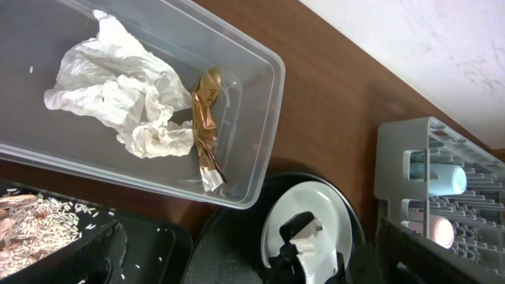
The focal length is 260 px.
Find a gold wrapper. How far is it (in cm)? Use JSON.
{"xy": [206, 93], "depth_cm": 32.8}
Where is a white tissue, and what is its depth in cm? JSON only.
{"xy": [116, 82], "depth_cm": 26.2}
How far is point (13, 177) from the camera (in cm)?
25.1
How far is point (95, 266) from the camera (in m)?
0.08
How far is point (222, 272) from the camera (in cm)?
34.7
